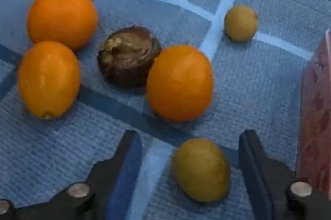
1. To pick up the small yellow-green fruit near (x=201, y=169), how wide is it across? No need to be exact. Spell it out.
Three centimetres.
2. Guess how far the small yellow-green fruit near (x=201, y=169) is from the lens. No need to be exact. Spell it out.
Eleven centimetres.
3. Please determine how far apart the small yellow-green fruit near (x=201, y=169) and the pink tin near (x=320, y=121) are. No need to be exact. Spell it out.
Seven centimetres.
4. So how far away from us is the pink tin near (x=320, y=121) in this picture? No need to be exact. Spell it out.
Thirteen centimetres.
